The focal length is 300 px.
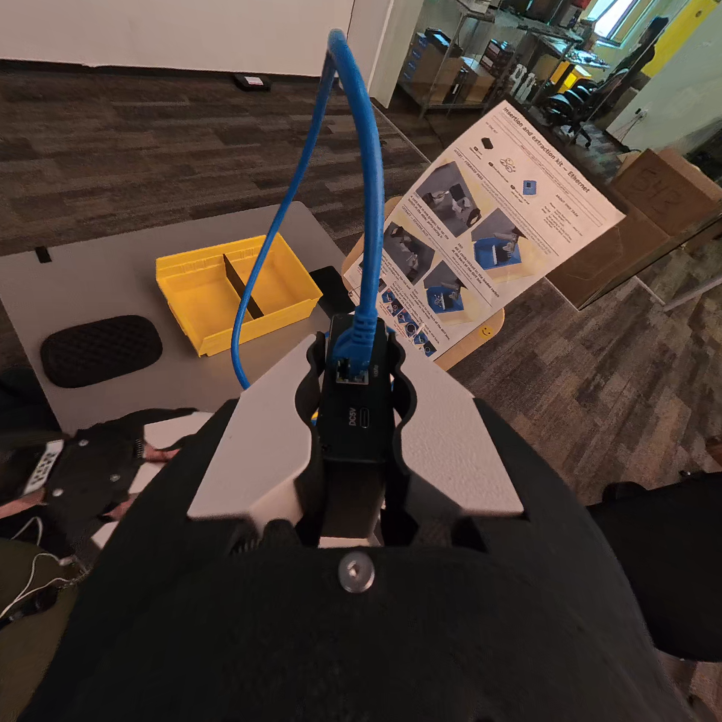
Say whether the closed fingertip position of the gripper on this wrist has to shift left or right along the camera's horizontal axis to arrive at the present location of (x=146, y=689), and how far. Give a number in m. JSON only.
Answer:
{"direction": "left", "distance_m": 0.026}

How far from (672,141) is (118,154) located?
23.252 feet

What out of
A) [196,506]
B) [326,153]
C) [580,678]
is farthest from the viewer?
[326,153]

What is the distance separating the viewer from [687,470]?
6.754ft

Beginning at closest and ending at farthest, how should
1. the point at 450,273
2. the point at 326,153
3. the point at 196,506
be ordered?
the point at 196,506
the point at 450,273
the point at 326,153

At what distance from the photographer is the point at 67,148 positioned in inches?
66.27

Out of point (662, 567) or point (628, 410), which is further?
point (628, 410)

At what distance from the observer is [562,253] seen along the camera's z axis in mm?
481

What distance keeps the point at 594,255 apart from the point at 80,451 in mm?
2985

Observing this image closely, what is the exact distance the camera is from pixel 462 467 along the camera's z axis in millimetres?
73

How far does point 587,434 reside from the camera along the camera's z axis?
1921mm

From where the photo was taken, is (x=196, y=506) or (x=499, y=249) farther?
(x=499, y=249)

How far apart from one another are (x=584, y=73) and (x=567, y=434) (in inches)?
210.83

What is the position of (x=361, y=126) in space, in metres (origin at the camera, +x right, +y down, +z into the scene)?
(0.000, -0.063, 0.081)

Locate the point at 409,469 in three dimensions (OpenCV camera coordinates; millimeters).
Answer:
(12, 26, 72)

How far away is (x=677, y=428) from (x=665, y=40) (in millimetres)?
5834

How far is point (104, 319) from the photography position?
2.086 feet

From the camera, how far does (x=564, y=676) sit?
0.040 meters

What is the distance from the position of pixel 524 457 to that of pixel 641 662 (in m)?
0.037

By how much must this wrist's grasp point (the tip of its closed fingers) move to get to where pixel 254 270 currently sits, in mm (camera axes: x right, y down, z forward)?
(-79, -56, 74)

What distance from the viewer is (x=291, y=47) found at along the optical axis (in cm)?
256.5

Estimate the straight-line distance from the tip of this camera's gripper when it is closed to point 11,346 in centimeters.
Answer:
168.3

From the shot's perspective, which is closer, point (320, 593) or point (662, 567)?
point (320, 593)

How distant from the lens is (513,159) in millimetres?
505

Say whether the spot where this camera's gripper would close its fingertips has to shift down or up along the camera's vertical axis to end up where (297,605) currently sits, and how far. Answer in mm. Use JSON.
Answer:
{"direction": "down", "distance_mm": 49}

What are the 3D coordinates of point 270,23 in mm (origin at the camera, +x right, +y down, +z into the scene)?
(-707, -2623, 2357)

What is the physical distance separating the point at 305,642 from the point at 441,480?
0.040 metres
